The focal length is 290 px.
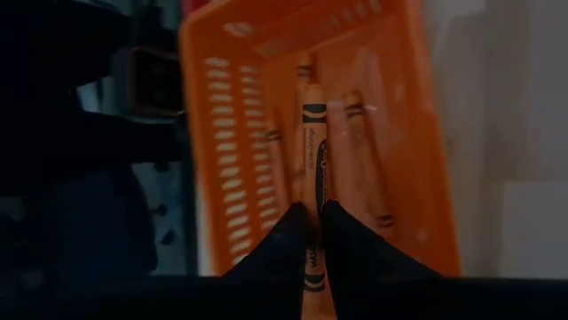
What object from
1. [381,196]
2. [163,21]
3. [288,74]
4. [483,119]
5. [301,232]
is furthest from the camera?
[163,21]

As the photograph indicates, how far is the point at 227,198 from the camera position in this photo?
0.523 ft

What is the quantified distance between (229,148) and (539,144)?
147 mm

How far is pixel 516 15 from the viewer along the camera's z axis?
12.6cm

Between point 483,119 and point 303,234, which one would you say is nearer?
point 303,234

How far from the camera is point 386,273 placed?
0.191 ft

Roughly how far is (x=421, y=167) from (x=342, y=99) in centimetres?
5.6

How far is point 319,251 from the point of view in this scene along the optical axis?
0.327ft

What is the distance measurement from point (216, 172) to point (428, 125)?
0.104m

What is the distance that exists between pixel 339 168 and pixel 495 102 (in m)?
0.081

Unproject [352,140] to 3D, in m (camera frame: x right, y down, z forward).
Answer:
(0.038, -0.012, 0.163)

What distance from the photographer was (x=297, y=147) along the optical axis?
17.8cm

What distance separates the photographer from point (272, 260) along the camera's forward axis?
63 mm

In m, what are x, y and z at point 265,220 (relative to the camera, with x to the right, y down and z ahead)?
(-0.012, 0.036, 0.178)

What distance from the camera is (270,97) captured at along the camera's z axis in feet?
0.618

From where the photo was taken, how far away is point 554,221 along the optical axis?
4.82 inches

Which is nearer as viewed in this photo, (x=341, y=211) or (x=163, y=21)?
(x=341, y=211)

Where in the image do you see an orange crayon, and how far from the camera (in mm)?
[312,141], 98 mm
